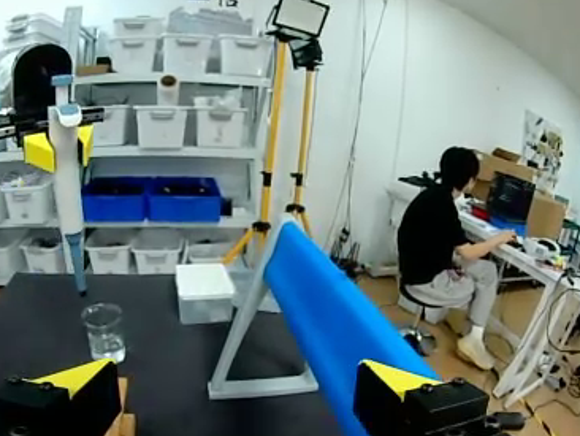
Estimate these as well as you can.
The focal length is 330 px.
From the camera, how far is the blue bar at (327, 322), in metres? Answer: about 0.229 metres
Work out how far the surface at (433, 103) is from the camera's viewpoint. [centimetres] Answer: about 277.0 centimetres
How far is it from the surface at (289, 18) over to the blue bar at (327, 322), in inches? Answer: about 66.0 inches
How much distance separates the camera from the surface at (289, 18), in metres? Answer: about 1.498 metres
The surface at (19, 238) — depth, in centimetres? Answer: about 170.3 centimetres
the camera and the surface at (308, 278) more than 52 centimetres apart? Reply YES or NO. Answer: NO
